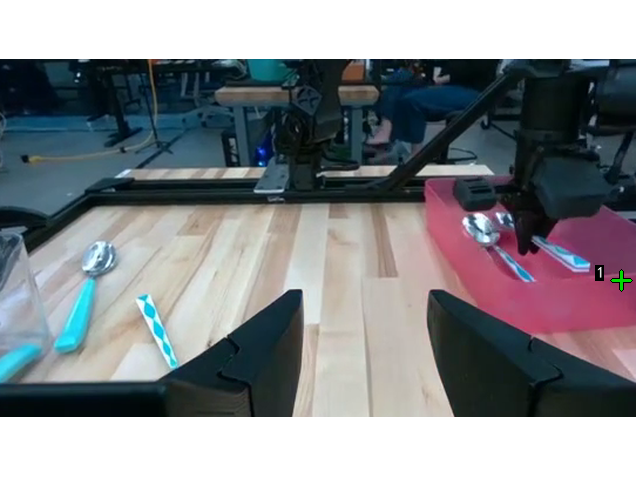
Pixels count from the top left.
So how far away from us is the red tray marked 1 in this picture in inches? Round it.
13 in
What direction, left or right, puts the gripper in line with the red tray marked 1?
right
